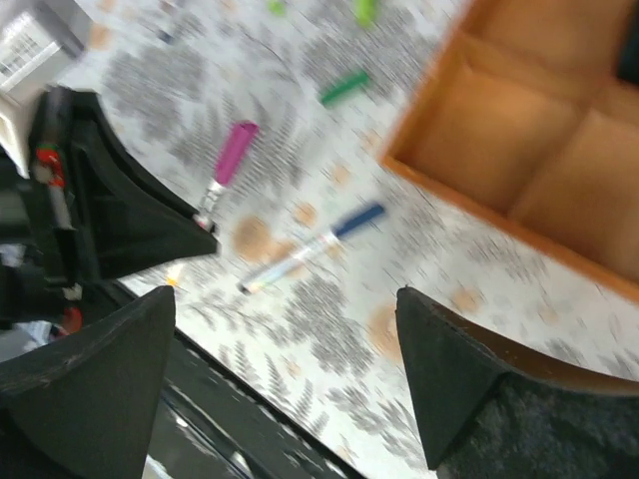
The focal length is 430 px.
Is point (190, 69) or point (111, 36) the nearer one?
point (190, 69)

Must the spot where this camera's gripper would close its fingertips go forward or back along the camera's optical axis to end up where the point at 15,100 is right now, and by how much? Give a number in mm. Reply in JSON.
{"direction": "forward", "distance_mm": 31}

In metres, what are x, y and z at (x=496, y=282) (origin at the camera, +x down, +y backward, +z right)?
(0.028, -0.292, 0.115)

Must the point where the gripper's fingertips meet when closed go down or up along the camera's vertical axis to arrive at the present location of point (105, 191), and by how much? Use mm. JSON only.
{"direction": "up", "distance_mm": 45}

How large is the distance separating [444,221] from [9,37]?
0.264 meters

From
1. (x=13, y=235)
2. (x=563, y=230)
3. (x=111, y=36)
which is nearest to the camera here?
(x=13, y=235)

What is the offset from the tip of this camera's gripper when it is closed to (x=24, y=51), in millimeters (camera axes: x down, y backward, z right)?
(-95, -17, -107)

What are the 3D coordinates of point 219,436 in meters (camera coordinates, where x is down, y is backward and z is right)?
(0.177, -0.380, -0.090)

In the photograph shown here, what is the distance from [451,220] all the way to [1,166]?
10.63 inches

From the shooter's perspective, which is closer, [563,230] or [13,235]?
[13,235]

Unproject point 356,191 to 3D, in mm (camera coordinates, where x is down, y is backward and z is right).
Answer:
(-37, -338, 28)

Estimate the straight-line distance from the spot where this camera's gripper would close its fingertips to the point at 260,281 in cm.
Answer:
22.1

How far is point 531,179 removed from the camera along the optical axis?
0.282m

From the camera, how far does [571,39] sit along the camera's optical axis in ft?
0.914

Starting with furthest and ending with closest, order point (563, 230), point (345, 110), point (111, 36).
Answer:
1. point (111, 36)
2. point (345, 110)
3. point (563, 230)

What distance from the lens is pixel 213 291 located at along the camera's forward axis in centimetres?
39.4

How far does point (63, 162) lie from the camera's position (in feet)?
0.634

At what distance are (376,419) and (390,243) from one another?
130 millimetres

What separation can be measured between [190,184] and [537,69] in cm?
29.9

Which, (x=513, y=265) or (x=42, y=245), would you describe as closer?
(x=42, y=245)

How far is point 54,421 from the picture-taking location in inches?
2.73

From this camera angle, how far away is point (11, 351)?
0.534 metres

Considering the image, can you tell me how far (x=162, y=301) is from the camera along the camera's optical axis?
0.129m

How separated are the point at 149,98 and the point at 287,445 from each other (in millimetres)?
367

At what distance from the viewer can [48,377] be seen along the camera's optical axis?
69mm

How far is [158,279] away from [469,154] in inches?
12.13

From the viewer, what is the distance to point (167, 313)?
13.4 cm
